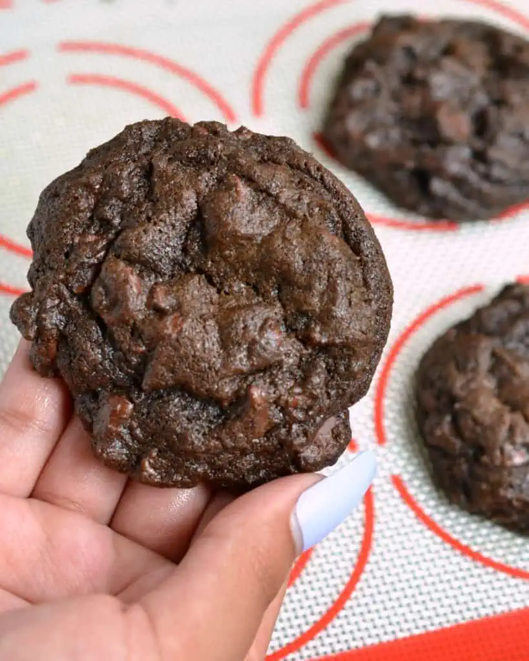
Edge to edge, the cookie held in hand seen at (207, 303) spans 8.8 centimetres.
The cookie held in hand seen at (207, 303) is at a depth of 23.4 centimetres.
